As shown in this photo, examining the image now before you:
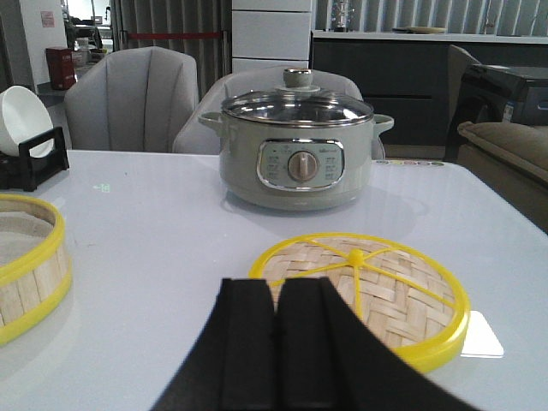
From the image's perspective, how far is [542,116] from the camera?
5.427 ft

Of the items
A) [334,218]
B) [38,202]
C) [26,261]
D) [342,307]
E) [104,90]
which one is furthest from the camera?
[104,90]

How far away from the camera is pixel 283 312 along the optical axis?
0.342ft

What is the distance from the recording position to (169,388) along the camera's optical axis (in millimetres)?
74

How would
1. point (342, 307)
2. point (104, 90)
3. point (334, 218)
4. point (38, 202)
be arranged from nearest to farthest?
point (342, 307)
point (38, 202)
point (334, 218)
point (104, 90)

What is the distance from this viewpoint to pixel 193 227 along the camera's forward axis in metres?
0.584

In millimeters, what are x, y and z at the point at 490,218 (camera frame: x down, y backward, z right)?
(35, -640, 330)

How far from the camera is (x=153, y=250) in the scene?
524mm

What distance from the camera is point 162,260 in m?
0.502

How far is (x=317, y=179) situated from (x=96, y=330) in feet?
1.074

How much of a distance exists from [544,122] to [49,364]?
1.858m

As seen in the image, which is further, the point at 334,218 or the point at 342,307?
the point at 334,218

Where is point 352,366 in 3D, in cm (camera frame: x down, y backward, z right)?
(3.2, -7.9, 1.5)

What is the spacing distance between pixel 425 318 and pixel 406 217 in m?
0.277

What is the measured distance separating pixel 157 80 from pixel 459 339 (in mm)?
1337

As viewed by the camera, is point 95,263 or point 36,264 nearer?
point 36,264

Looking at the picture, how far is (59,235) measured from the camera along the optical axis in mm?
426

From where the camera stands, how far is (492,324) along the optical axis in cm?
41.2

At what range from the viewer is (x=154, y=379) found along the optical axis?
0.337 m

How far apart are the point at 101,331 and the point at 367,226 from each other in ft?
1.221

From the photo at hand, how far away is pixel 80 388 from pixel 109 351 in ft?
0.134

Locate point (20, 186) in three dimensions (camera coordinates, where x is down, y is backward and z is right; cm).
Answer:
(-1.5, -67.8, -39.9)

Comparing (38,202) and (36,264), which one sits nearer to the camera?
(36,264)
